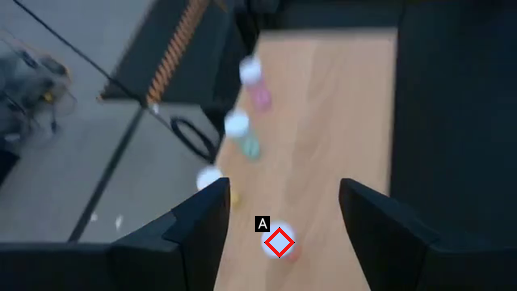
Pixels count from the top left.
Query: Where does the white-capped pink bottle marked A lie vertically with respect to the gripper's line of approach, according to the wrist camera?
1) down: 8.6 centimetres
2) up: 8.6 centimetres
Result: 1
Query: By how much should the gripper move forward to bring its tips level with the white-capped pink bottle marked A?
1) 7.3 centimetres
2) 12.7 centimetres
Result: 1
